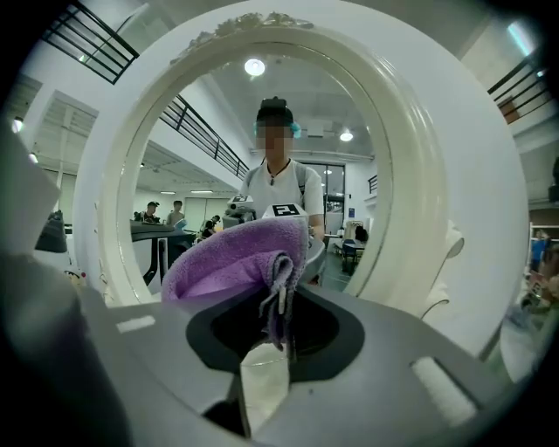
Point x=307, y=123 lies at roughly 4.2m from the camera.
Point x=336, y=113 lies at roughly 3.6m from the camera.
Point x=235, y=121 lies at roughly 4.0m from the camera.
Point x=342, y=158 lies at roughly 5.5m from the camera.
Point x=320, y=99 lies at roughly 3.2m from the camera.
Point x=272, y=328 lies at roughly 0.1m from the camera.
